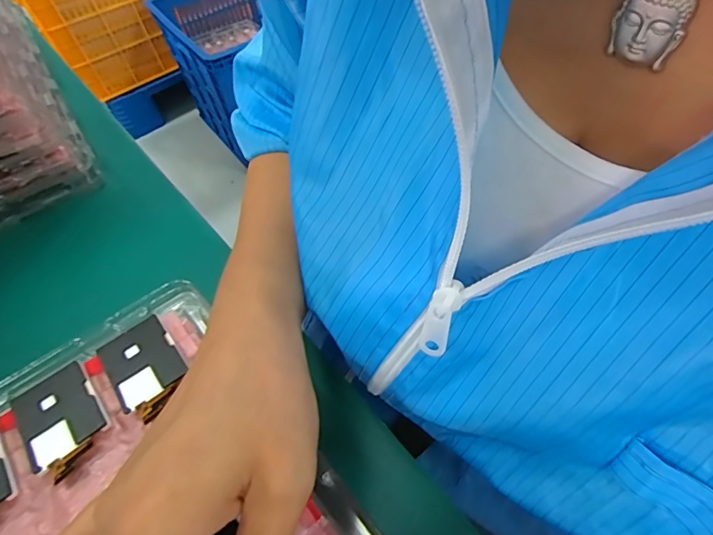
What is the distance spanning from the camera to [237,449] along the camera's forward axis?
158 millimetres

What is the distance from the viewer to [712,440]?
0.515 feet

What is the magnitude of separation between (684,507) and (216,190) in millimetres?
1380

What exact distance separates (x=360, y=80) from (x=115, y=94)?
1.55 metres

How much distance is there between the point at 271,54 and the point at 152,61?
4.730ft

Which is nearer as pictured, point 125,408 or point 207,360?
point 207,360

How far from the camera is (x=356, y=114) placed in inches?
7.20

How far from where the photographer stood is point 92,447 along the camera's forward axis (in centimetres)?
23.4

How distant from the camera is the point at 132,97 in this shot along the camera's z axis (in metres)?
1.47

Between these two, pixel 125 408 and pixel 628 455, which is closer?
pixel 628 455

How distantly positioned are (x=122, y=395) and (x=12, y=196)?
231mm

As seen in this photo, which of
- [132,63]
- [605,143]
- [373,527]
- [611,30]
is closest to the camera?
[611,30]

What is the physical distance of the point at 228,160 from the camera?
1.45 m

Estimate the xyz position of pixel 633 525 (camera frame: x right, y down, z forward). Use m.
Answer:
(0.108, 0.100, 0.170)

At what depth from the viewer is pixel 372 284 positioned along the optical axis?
0.18 metres

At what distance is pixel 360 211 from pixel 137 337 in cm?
15.5

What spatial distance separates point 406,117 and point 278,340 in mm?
99

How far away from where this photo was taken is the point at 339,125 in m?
0.19

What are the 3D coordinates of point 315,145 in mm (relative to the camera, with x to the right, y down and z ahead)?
(-16, -51, 196)

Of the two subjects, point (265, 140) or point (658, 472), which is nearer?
point (658, 472)

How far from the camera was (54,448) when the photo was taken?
0.23 m

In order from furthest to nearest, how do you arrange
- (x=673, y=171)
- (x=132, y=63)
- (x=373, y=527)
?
(x=132, y=63) > (x=373, y=527) > (x=673, y=171)

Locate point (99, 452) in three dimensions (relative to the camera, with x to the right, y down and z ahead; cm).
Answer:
(-12.2, 8.9, 23.3)
